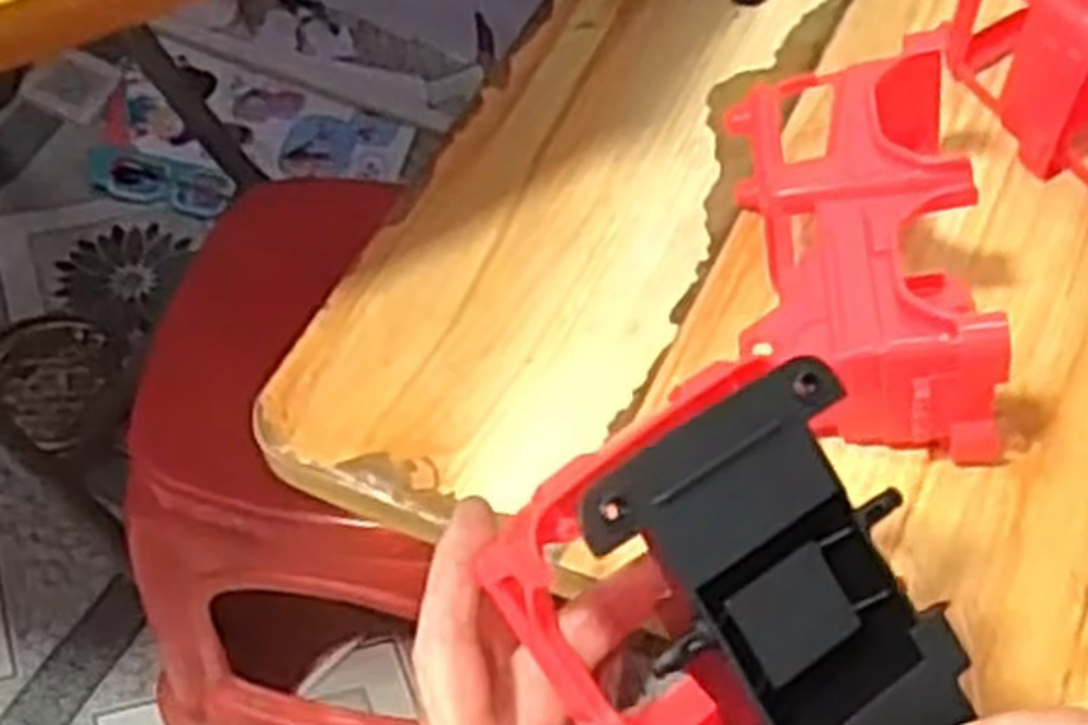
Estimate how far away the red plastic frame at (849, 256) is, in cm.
47.9
